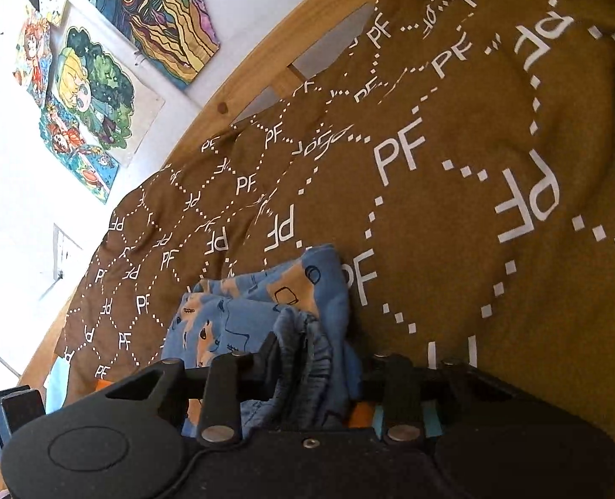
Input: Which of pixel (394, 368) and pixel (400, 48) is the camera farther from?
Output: pixel (400, 48)
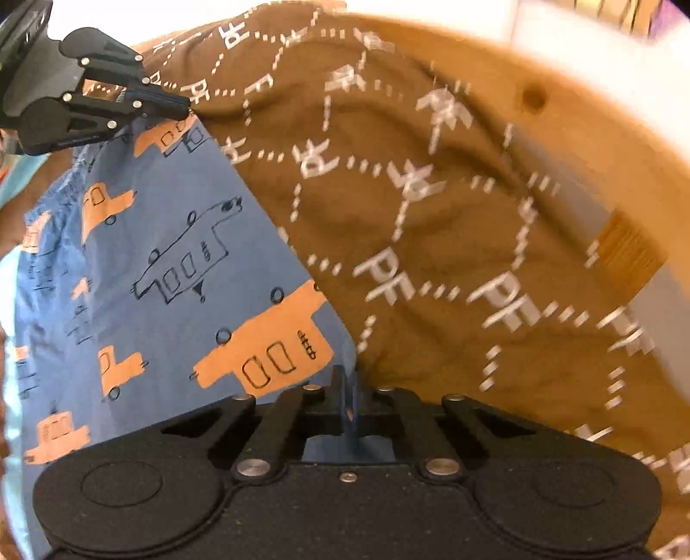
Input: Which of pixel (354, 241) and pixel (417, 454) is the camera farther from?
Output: pixel (354, 241)
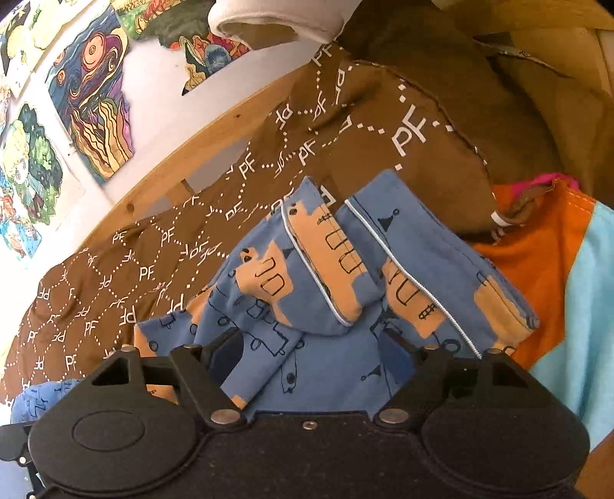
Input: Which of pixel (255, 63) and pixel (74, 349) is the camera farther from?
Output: pixel (255, 63)
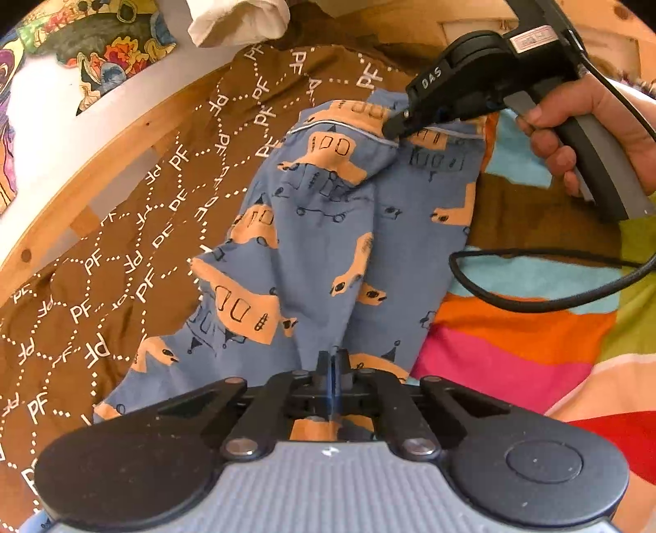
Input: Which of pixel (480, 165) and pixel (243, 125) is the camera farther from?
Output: pixel (243, 125)
